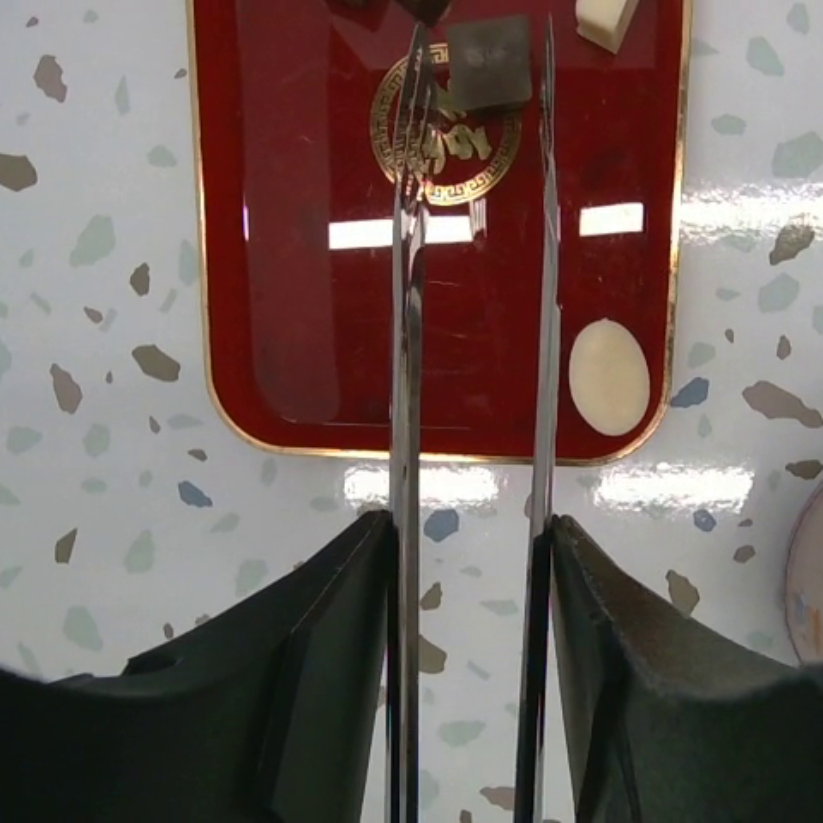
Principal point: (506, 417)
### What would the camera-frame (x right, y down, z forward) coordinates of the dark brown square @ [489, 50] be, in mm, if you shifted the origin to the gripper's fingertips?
(3, -143, 66)

